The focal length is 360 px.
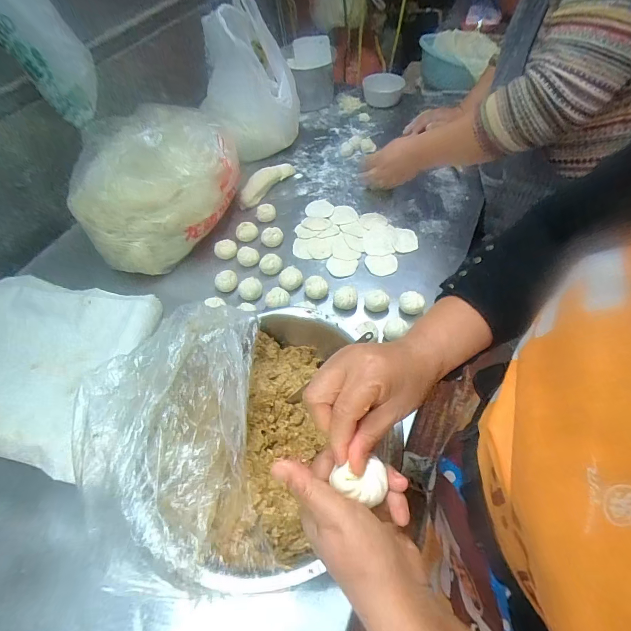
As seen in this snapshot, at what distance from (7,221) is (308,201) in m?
0.591

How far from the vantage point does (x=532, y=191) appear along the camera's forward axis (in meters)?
0.689

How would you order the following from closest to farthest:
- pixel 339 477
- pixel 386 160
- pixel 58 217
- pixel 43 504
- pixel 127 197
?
1. pixel 339 477
2. pixel 43 504
3. pixel 127 197
4. pixel 386 160
5. pixel 58 217

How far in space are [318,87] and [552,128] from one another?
0.689m

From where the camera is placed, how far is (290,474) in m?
0.237

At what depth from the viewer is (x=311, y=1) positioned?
49.76 inches

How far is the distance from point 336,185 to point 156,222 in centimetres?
42.0

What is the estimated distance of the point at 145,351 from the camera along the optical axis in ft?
1.319

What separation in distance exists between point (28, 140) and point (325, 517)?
839 mm

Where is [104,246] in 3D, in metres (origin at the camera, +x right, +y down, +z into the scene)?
(-0.364, -0.119, 0.617)

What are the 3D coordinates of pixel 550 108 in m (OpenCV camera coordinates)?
(0.325, -0.286, 0.495)

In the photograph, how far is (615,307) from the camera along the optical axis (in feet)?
0.610

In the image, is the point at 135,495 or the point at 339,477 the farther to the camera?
the point at 135,495

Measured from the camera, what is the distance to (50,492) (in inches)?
18.72

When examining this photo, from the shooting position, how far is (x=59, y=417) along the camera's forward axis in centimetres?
48.4

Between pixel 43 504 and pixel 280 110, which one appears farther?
pixel 280 110

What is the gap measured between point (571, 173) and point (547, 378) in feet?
1.949

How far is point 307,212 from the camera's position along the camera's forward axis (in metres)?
0.778

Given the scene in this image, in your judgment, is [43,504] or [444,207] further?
[444,207]

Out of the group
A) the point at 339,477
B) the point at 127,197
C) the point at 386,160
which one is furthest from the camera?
the point at 386,160

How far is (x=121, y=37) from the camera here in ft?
2.236

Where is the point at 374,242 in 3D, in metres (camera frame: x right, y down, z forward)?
(0.118, -0.146, 0.714)

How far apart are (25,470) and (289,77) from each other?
954mm
